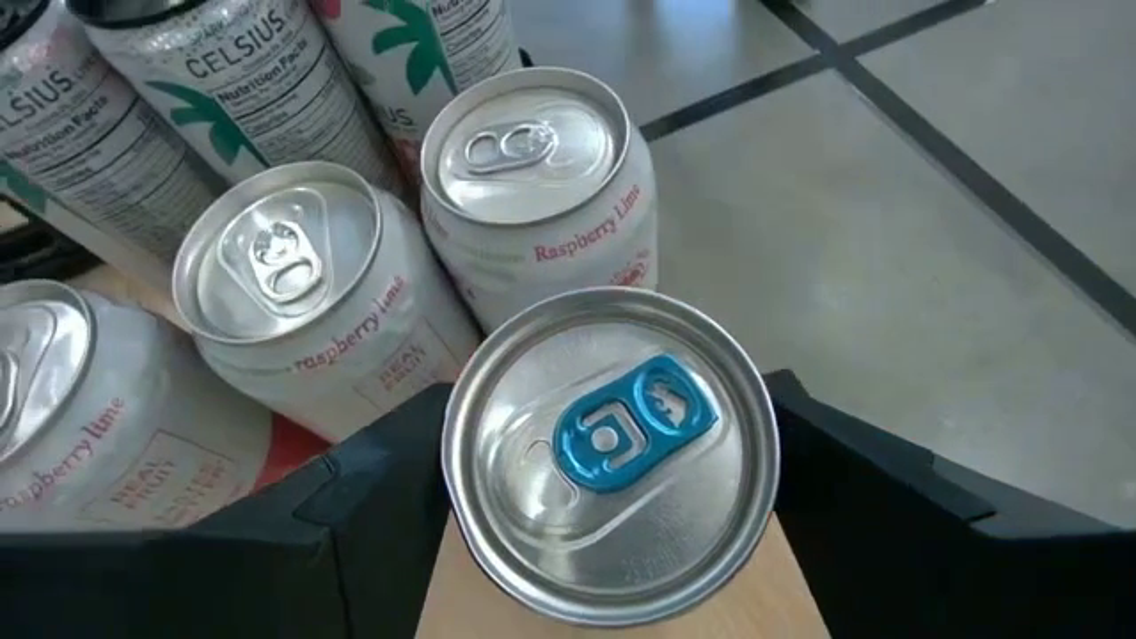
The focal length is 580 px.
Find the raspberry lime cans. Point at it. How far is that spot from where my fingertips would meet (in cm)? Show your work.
Where the fingertips would meet: pixel (620, 416), depth: about 10.9 cm
Raspberry lime cans: pixel (531, 178), depth: about 14.6 cm
Forward = object depth - fingertip depth = 14.6 - 10.9 = 3.7 cm
Right of the fingertips: about -1.9 cm
Down from the fingertips: about -5.4 cm
Total distance = sqrt(forward^2 + right^2 + down^2) = sqrt(3.7^2 + (-1.9)^2 + (-5.4)^2) = 6.8 cm
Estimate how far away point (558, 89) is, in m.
0.162
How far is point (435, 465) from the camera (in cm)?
8.8
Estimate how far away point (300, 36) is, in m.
0.164
